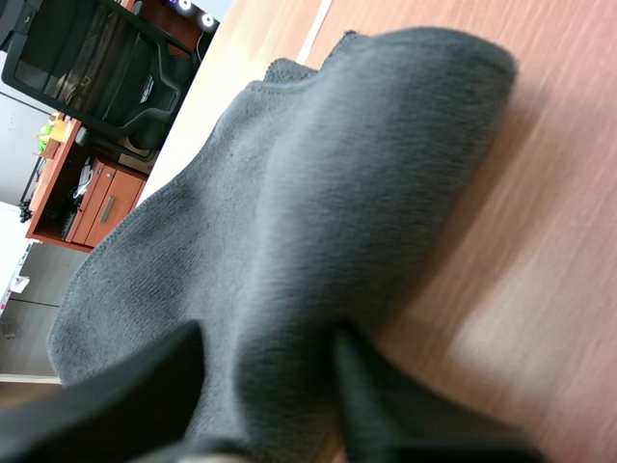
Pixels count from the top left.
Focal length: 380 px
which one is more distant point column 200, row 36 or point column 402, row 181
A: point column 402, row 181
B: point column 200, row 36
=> B: point column 200, row 36
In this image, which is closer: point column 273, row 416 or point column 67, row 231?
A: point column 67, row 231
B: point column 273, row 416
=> B: point column 273, row 416
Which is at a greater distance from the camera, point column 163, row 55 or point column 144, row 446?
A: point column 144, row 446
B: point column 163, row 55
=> B: point column 163, row 55
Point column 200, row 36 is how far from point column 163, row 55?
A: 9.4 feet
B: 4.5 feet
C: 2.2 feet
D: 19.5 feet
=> C: 2.2 feet
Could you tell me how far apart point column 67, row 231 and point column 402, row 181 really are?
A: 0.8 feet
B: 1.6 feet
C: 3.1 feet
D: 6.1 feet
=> D: 6.1 feet
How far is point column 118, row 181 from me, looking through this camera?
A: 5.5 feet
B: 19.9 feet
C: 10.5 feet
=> A: 5.5 feet
